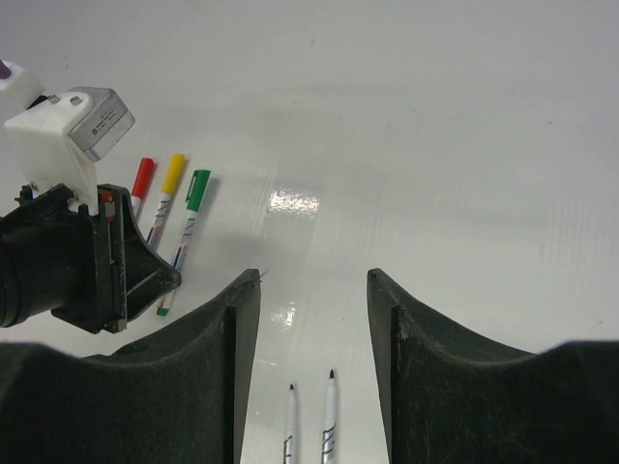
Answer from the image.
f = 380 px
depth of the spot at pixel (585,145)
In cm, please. 30.4 cm
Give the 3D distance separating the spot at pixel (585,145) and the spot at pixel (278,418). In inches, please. 13.1 in
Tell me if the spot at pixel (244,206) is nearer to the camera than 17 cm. no
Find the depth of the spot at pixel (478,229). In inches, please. 12.0 in
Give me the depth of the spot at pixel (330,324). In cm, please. 31.2 cm
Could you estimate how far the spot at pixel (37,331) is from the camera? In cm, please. 37.2 cm
